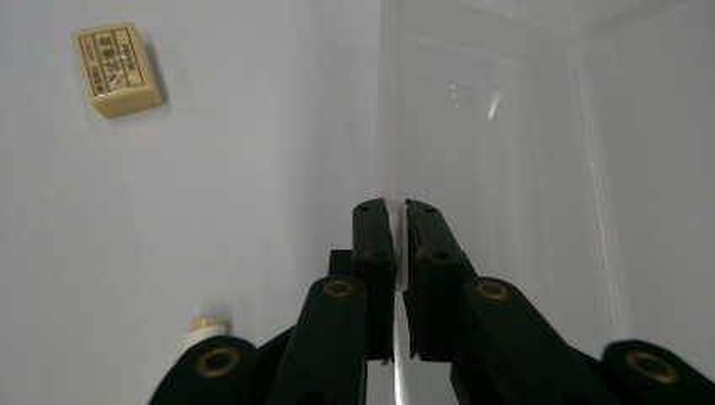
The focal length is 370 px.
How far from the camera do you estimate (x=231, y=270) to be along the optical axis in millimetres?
139

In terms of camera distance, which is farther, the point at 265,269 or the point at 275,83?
the point at 275,83

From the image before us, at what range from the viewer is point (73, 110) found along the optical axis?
147 millimetres

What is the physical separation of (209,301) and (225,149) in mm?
61

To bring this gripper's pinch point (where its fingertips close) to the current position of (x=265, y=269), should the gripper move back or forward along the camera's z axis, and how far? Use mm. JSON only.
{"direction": "forward", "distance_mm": 29}

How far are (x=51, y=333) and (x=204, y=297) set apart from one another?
50 millimetres

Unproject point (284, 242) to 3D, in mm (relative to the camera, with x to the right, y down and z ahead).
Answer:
(-29, 16, 145)

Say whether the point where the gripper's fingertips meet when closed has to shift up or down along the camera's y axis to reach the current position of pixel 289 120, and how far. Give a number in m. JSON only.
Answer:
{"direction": "up", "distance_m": 0.042}

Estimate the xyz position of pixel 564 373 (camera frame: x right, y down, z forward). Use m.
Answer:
(0.022, 0.018, 0.039)

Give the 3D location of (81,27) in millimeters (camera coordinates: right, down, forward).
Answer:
(-119, -76, 158)

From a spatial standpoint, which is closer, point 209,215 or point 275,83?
point 209,215

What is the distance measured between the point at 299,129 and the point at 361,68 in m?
0.04

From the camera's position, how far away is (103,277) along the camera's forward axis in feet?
0.43

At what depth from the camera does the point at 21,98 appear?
0.476 feet

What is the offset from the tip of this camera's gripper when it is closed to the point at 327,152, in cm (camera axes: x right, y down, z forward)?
(-2.1, -2.8, 4.7)

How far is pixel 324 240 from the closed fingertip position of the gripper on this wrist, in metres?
0.04

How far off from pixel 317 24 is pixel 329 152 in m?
0.07

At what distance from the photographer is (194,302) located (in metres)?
0.13

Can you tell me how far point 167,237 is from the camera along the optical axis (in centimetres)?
13.9

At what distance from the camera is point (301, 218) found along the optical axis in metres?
0.15

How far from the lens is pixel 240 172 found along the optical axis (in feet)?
0.49

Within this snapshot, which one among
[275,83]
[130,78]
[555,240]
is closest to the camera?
[555,240]

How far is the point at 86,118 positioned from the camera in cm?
14.7

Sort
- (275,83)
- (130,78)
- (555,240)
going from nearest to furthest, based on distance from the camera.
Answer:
(555,240), (130,78), (275,83)

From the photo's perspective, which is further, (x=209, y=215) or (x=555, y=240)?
(x=209, y=215)

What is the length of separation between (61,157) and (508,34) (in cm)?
17.6

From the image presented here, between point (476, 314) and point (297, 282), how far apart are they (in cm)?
10.2
